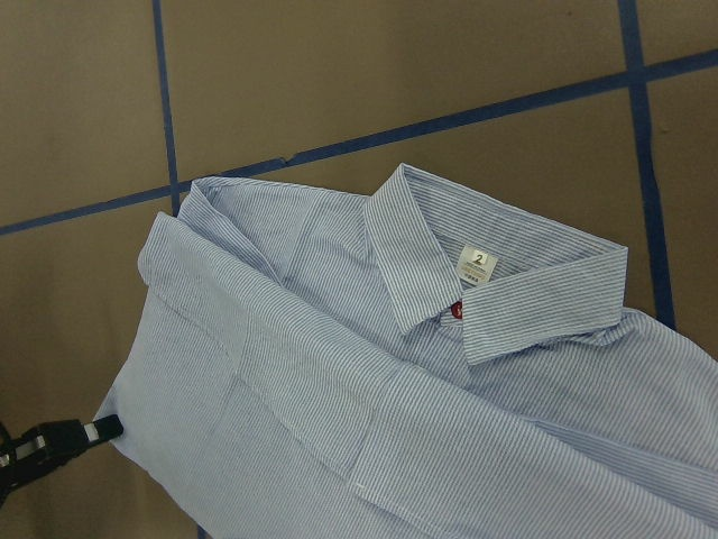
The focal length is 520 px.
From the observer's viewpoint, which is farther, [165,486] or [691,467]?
[165,486]

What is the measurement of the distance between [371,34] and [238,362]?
0.944 ft

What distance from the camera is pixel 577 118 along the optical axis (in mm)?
338

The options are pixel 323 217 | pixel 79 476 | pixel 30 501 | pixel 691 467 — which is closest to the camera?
pixel 691 467

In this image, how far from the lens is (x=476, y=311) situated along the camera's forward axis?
0.363 m

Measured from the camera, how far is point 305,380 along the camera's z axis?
1.349ft

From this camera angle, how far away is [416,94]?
0.386 meters

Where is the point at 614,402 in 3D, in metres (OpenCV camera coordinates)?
(0.161, 0.085, 0.329)

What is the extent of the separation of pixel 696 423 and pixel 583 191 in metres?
0.156

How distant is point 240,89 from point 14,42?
35.3cm

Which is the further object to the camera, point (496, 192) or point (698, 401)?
point (496, 192)

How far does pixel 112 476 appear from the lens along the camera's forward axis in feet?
1.738

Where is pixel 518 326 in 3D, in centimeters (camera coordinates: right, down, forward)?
(10.7, 3.9, 35.0)

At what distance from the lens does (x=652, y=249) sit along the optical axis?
0.320 metres

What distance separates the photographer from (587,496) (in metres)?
0.314

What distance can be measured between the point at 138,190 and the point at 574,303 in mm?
412

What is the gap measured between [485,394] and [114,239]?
393 mm

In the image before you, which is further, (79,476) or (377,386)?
(79,476)

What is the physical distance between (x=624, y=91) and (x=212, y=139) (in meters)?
0.334

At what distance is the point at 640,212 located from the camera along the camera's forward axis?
0.323 metres

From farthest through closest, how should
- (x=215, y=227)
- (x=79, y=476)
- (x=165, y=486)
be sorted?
(x=79, y=476), (x=165, y=486), (x=215, y=227)

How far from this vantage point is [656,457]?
0.316m

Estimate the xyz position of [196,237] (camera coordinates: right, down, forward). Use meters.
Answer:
(-0.141, -0.026, 0.446)
